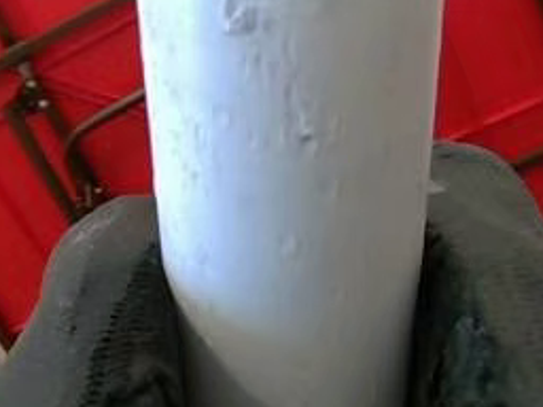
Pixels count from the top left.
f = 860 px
For the log: distance between the broom handle at (285, 7) and the spot at (429, 251)? Tell me briefly.
Answer:
Around 28mm, point to point.
The spot at (158, 3) is how far from the camera? Tell me briefly.
Answer:
Maybe 62mm.
Judging from the image, how far is the spot at (158, 3) from the spot at (22, 130)? Tell me briefly.
Answer:
Somewhere around 965mm.
